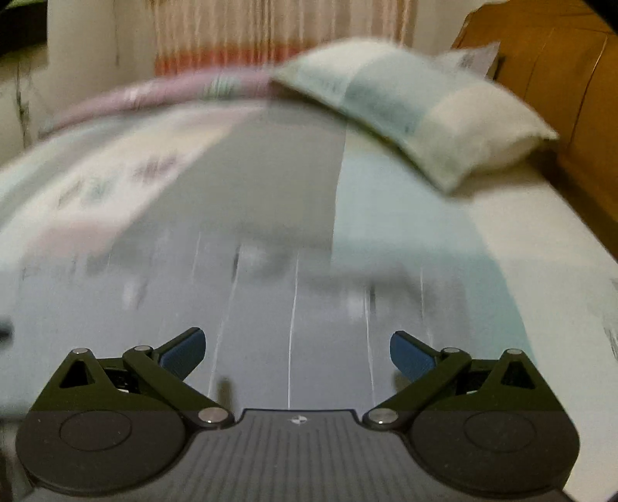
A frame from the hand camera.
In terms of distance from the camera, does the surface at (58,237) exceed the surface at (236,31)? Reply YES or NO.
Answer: NO.
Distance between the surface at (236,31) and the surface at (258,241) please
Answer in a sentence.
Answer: The segment joining the surface at (236,31) and the surface at (258,241) has a length of 2455 mm.
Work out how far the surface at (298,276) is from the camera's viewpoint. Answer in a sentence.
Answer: The surface at (298,276) has a depth from the camera of 217 mm.
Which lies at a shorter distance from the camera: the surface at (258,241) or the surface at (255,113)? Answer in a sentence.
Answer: Of the surface at (255,113) and the surface at (258,241), the one nearer the lens is the surface at (258,241).
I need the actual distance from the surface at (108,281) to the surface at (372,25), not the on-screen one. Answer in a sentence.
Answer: The straight-line distance between the surface at (108,281) and the surface at (372,25) is 2468 mm.
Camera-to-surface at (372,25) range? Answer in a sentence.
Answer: The surface at (372,25) appears at a camera distance of 1607 mm.
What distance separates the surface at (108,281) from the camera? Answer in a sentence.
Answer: In camera coordinates, the surface at (108,281) has a depth of 217 mm.
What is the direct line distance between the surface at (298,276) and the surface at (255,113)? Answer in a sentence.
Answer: The 3D distance between the surface at (298,276) and the surface at (255,113) comes to 619 mm.
